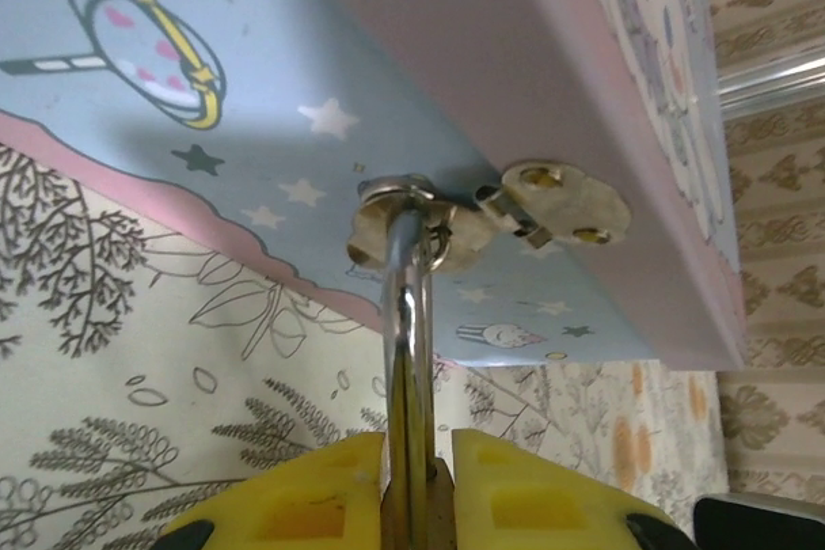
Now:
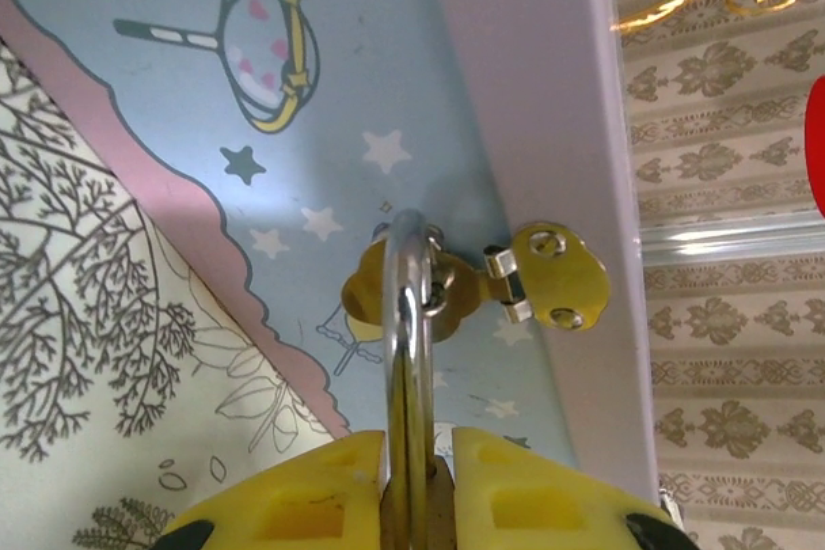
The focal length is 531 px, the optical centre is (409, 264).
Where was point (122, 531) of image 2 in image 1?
[93, 450]
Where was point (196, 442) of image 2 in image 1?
[170, 355]
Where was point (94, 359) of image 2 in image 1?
[12, 280]
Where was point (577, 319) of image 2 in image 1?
moved
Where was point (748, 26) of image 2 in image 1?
out of view
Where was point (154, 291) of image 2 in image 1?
[78, 201]
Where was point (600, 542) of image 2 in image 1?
on the gripper
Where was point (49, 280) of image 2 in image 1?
out of view
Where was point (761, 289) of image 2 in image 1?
out of view
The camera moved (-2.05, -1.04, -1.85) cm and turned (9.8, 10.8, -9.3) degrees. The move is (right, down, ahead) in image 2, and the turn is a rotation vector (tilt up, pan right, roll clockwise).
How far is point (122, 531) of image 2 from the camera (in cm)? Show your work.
Same point in image 1: (93, 450)
Lens distortion: small
Without the rotation = (93, 450) rotated by (-9.8, -10.8, 9.3) degrees = (-139, 522)
Disparity in x = -139 - 122 = -261 px
Pixels from centre = -139 - 409 = -548 px
Depth = (focal length × move right - pixels from centre × move ahead) / disparity = (531 × (-2.05) - (-548) × (-1.85)) / (-261) = (-1088.55 - 1013.8) / (-261) = -2102.35 / (-261) = 8.1 cm
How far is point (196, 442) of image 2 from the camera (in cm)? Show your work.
Same point in image 1: (170, 355)
Lens distortion: small
Without the rotation = (170, 355) rotated by (-9.8, -10.8, 9.3) degrees = (1, 413)
Disparity in x = 1 - 196 = -195 px
Pixels from centre = 1 - 409 = -408 px
Depth = (focal length × move right - pixels from centre × move ahead) / disparity = (531 × (-2.05) - (-408) × (-1.85)) / (-195) = (-1088.55 - 754.8) / (-195) = -1843.35 / (-195) = 9.5 cm
